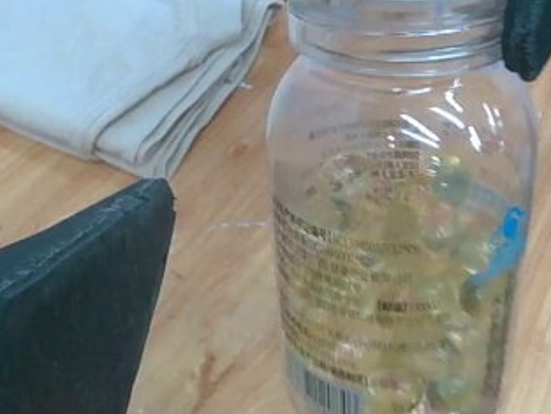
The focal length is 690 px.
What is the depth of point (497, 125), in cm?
11.1
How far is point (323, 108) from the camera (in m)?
0.111
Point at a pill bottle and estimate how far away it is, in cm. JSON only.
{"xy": [404, 131], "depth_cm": 10.8}
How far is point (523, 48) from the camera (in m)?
0.104
